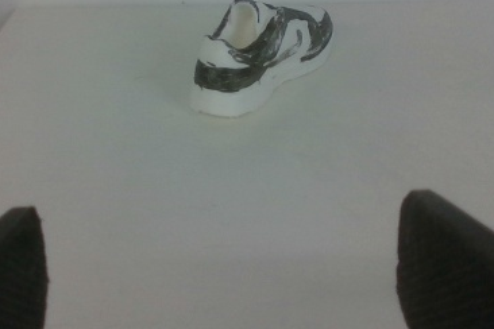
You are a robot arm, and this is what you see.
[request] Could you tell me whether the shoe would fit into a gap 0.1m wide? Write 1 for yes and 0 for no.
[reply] 1
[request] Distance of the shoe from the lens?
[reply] Roughly 0.439m.
